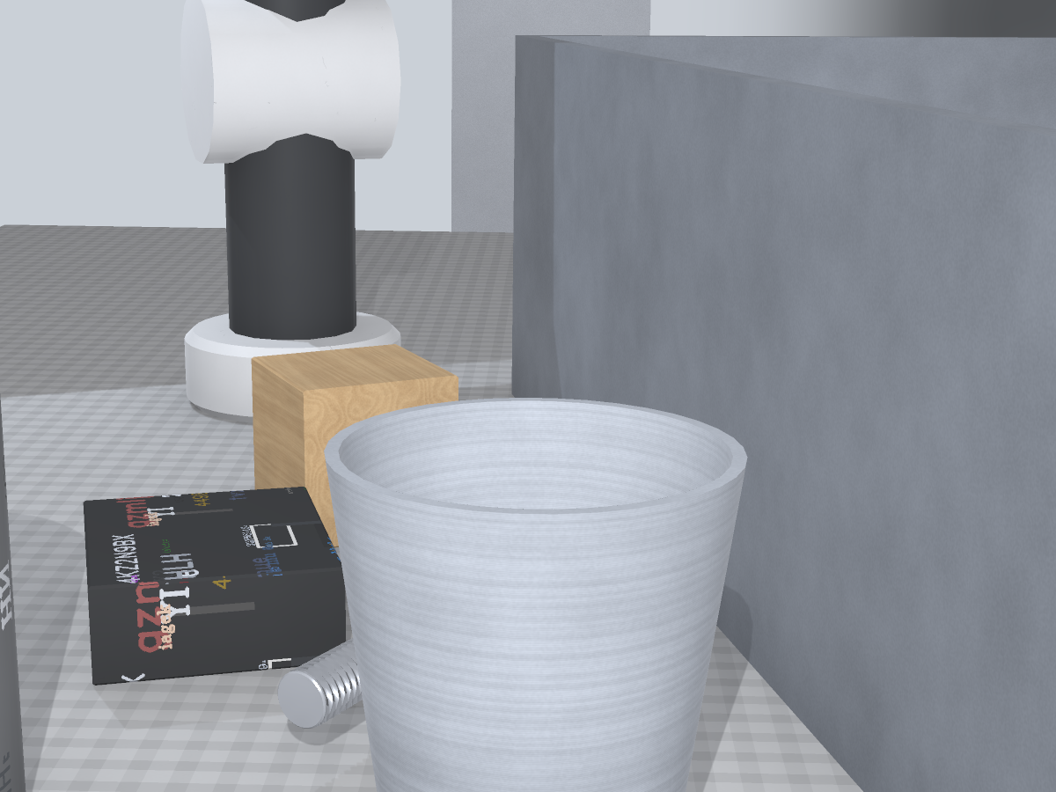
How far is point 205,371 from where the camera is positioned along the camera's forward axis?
0.77m

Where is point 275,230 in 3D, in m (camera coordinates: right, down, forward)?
(-0.113, -0.074, 0.763)

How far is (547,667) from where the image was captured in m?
0.33

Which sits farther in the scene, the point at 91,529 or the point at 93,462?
the point at 93,462

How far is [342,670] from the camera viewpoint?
439mm

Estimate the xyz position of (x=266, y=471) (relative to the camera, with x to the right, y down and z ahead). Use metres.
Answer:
(-0.097, 0.028, 0.634)

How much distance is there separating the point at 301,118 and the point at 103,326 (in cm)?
27.6

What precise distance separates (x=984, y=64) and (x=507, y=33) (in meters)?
1.09

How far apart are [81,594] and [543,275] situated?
27.3cm

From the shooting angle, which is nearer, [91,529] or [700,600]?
[700,600]

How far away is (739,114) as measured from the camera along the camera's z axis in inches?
19.62

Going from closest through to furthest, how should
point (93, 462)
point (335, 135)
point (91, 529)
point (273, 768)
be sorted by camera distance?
point (273, 768)
point (91, 529)
point (93, 462)
point (335, 135)

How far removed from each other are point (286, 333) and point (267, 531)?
257 mm

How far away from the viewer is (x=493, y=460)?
1.322 ft

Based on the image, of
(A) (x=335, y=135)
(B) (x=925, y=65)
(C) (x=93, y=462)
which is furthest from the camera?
(B) (x=925, y=65)

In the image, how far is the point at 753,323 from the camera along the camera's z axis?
494 millimetres

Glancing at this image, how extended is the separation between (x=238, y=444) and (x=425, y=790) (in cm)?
40.2

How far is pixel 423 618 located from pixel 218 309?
0.71 metres

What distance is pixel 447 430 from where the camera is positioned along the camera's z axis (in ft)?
1.30

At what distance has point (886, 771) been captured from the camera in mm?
416

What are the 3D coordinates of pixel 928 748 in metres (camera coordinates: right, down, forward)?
(0.092, 0.081, 0.393)

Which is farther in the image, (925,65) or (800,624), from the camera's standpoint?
(925,65)

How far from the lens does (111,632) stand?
1.589ft
